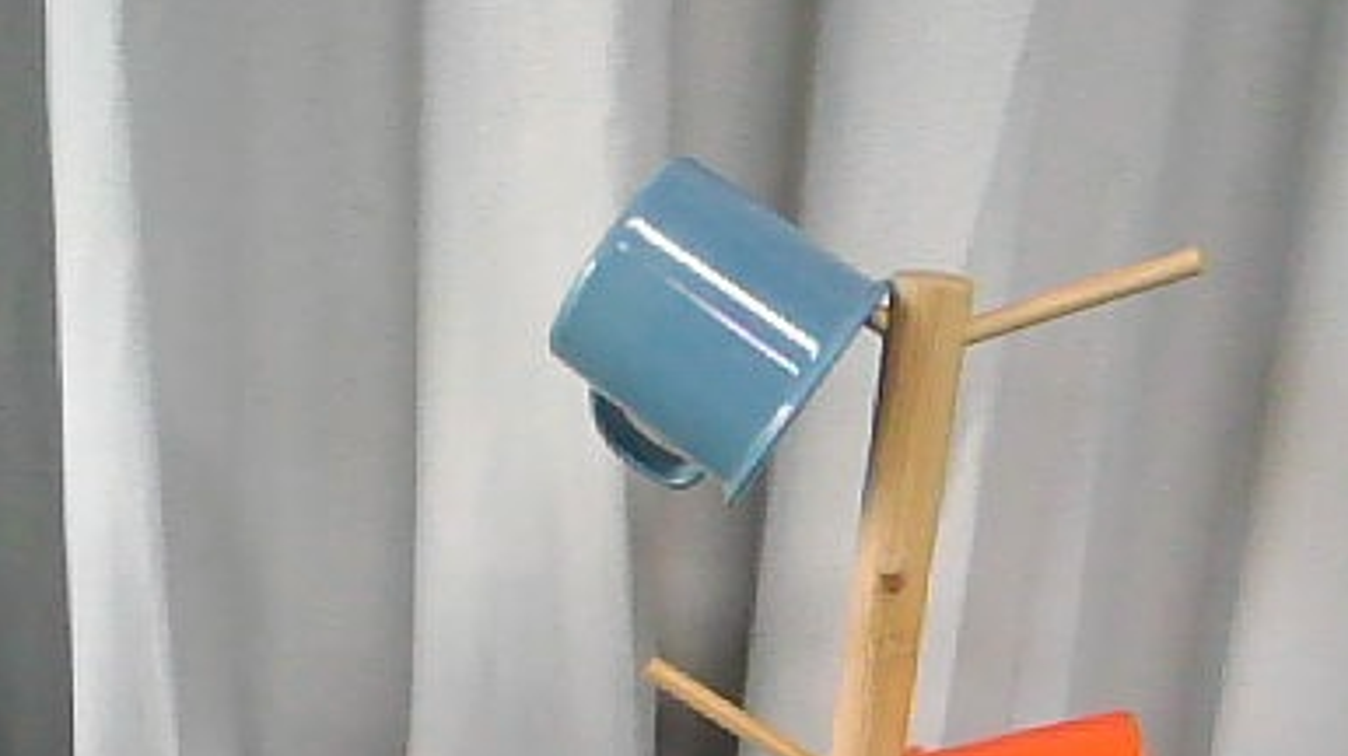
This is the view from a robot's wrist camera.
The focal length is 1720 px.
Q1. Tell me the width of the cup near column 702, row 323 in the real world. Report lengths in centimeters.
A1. 6.6 centimeters

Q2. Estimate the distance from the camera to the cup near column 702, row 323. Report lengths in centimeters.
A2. 44.3 centimeters

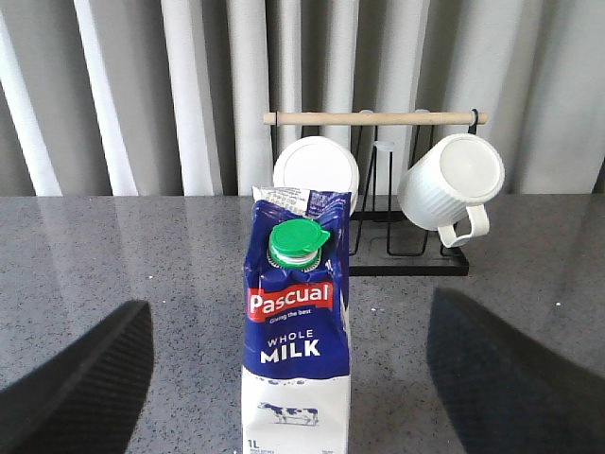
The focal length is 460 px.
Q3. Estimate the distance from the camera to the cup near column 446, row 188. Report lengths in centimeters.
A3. 44.9 centimeters

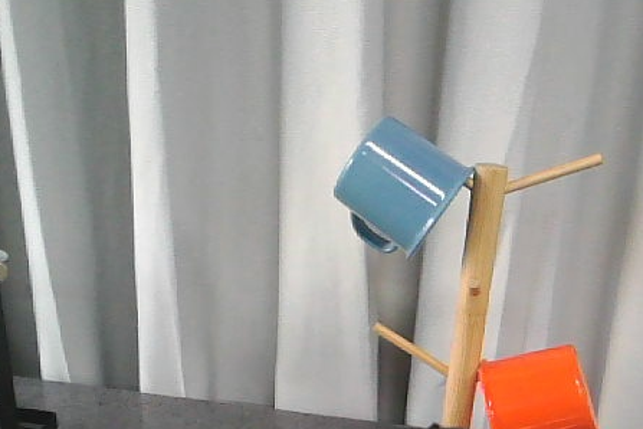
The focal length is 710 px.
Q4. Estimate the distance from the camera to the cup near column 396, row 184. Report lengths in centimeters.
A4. 44.3 centimeters

